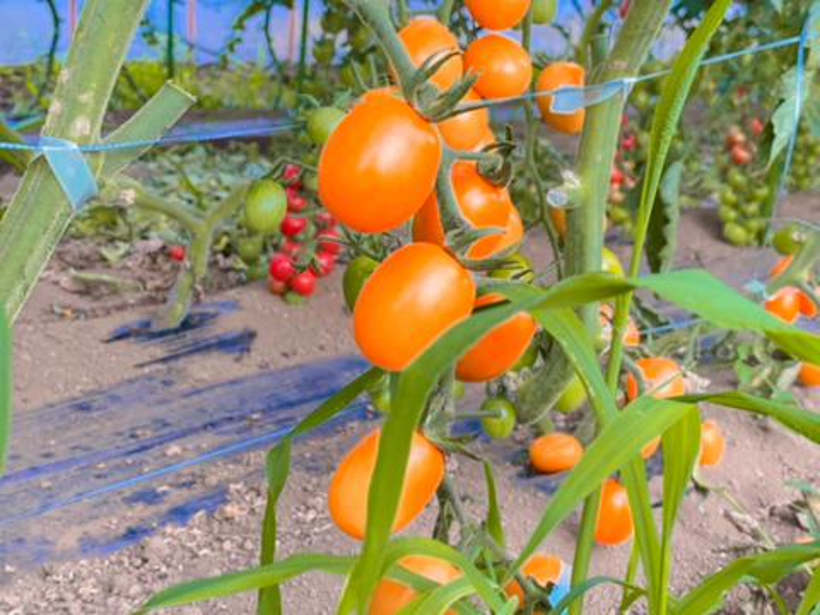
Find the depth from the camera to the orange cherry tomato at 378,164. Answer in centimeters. 51 centimeters or so.
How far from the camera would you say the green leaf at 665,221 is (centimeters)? 94 centimeters.
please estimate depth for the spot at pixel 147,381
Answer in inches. Looks like 40 inches.
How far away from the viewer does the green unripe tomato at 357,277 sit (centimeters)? The green unripe tomato at 357,277 sits about 65 centimeters away.
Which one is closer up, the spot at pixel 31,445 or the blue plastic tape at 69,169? The blue plastic tape at 69,169.
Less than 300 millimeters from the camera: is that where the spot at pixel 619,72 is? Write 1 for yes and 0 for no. 0
